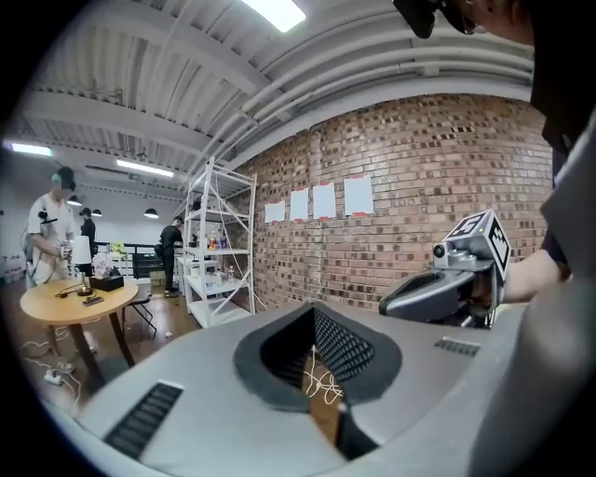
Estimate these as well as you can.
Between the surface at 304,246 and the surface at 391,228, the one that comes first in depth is the surface at 391,228.
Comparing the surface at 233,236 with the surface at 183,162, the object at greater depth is the surface at 183,162.
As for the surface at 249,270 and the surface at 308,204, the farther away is the surface at 249,270.
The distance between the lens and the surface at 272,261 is 1.45m.
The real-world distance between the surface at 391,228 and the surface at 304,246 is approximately 0.72m.
